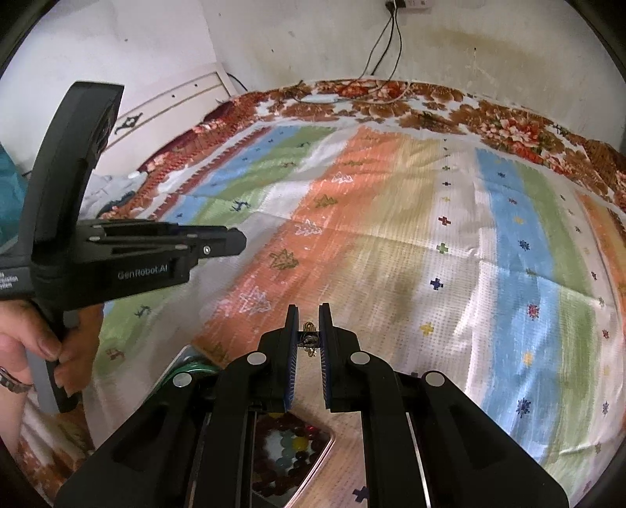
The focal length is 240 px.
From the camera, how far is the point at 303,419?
169mm

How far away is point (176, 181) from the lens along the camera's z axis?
557mm

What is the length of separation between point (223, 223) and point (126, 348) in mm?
253

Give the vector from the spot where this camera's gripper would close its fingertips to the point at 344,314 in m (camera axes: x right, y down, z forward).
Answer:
(0.033, 0.025, 0.118)

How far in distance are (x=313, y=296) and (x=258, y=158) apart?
0.410 meters

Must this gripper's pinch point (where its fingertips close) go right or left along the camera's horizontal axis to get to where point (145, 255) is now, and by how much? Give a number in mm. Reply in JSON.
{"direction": "left", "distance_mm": 70}

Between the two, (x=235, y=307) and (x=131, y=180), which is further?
(x=131, y=180)

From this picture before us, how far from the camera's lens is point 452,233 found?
29.2cm

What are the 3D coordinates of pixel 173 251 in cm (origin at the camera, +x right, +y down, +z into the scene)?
(-6.4, -0.2, 9.9)

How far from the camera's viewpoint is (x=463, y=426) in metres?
0.046

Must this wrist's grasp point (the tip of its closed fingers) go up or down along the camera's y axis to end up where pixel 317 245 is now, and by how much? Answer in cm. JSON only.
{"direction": "up", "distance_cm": 5.1}

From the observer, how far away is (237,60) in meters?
0.887

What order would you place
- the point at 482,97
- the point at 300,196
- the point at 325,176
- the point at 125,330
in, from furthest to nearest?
the point at 482,97 > the point at 325,176 > the point at 300,196 > the point at 125,330

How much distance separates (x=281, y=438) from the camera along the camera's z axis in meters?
0.164

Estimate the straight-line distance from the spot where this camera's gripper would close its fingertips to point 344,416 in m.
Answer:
0.117

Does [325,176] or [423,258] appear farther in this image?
[325,176]

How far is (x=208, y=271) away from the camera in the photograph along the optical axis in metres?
0.311

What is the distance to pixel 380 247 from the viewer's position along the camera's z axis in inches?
11.82

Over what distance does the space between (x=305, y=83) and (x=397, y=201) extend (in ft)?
2.884

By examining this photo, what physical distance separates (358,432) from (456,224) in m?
0.295

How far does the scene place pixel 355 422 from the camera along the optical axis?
17.0 cm

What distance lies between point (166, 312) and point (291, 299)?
0.169m

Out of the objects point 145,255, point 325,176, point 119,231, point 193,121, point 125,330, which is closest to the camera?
point 145,255

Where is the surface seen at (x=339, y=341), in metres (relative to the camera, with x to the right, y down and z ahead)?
(0.011, 0.034, 0.090)

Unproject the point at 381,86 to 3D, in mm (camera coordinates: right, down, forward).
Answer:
(270, -661, 734)

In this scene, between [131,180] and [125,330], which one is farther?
[131,180]

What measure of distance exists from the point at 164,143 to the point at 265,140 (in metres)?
0.536
